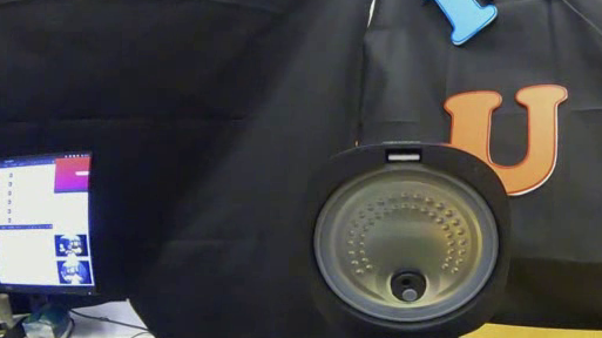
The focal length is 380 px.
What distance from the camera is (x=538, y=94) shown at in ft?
2.288

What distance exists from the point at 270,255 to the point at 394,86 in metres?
0.630

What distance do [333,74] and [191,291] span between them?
787 mm

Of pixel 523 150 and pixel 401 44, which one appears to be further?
pixel 401 44

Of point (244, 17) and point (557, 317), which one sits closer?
point (557, 317)

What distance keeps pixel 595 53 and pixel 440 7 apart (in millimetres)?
515

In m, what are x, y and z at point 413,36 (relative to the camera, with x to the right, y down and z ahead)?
(0.304, -0.461, 1.036)

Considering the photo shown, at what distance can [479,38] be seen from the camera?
858mm

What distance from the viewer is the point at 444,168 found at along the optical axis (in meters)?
0.325

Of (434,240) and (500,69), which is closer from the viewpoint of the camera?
(434,240)

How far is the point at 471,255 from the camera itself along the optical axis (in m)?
0.344

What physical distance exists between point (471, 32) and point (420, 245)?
80.0 cm

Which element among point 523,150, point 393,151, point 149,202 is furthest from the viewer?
point 149,202

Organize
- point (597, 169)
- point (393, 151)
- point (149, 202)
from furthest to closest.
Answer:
point (149, 202) > point (597, 169) > point (393, 151)

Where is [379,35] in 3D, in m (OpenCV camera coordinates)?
(0.215, -0.487, 1.119)

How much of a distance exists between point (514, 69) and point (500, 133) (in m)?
0.188

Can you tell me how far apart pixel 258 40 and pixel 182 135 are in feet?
1.174

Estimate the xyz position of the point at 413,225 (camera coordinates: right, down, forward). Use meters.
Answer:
(0.114, 0.066, 0.364)

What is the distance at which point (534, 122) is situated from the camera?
27.40 inches

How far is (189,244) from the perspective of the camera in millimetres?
935

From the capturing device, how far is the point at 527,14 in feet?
2.428

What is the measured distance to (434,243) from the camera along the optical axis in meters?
0.359

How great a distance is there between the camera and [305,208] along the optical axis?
0.378 meters
